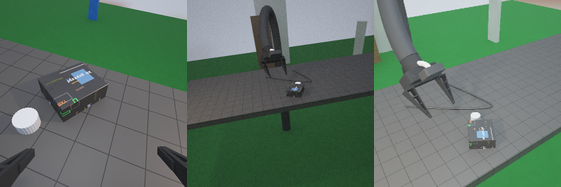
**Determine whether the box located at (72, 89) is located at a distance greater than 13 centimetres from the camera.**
yes

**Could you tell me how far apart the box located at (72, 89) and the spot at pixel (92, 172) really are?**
10.3 centimetres

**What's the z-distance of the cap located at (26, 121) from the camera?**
15.2 centimetres

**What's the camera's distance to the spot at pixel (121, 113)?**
19.5 centimetres

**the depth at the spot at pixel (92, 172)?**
13.8 centimetres

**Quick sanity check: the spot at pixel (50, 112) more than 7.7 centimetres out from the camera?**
yes

